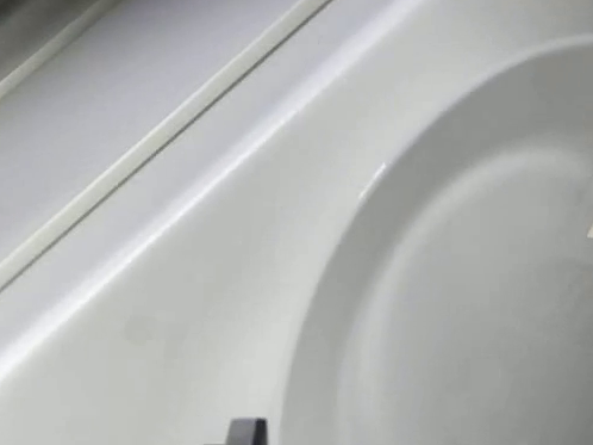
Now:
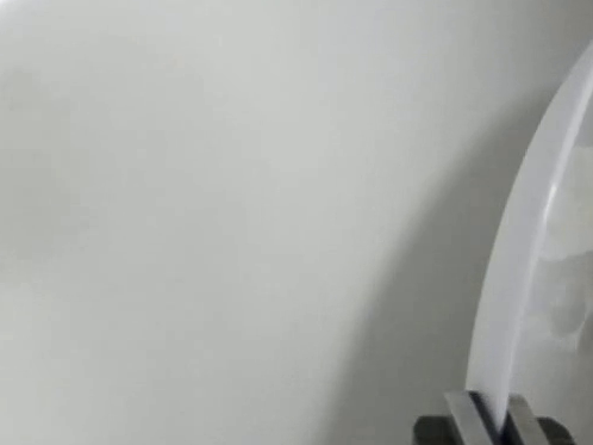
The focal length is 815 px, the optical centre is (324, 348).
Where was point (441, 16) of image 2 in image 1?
[521, 188]
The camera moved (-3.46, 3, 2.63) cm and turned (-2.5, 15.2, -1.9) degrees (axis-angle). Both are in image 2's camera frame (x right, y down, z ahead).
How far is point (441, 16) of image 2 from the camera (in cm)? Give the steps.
Same point in image 1: (521, 188)
Lens distortion: small
With the camera's turn undone = (521, 188) rotated by (2.5, -15.2, 1.9) degrees = (308, 159)
Disparity in y = 159 - 16 = 143 px
Pixels from centre = 159 - 348 = -189 px
Depth = (focal length * move down - pixels from centre * move ahead) / disparity = (815 * 3 - (-189) * 2.63) / 143 = (2445 - (-497.07)) / 143 = 2942.07 / 143 = 20.6 cm
